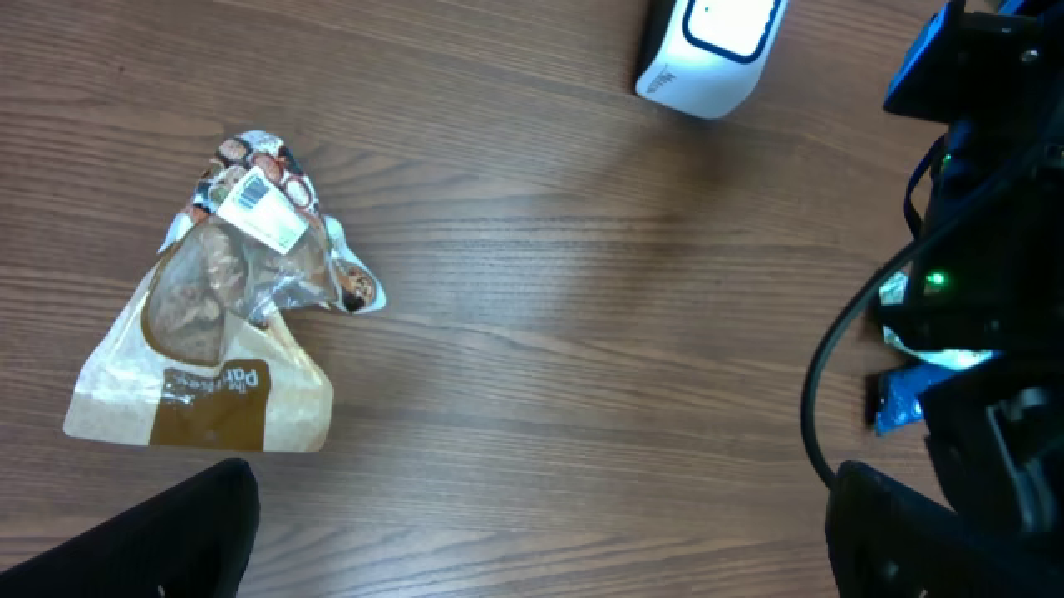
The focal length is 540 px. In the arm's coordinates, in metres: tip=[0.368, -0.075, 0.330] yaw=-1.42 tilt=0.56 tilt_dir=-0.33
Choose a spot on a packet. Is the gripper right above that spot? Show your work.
Packet: pixel (201, 376)
Spot straight below the gripper: (411, 358)
Gap right in the image ≈ -0.136 m
Gap up in the image ≈ -0.007 m
Image right, in the arm's axes = (cos(yaw), sin(yaw)) = (cos(-1.42), sin(-1.42)) = (0.150, -0.989)
Image up, in the arm's axes = (-sin(yaw), cos(yaw)) = (0.989, 0.150)
Move = gap right * image right + gap up * image up = -0.136 * (0.150, -0.989) + (-0.007) * (0.989, 0.150) = (-0.027, 0.133) m
New position = tip + move = (0.368, -0.075) + (-0.027, 0.133) = (0.341, 0.058) m
Length of the move = sqrt((-0.027)^2 + 0.133^2) = 0.136 m
Lined up (within 0.02 m)? 0.136 >= 0.02, so no
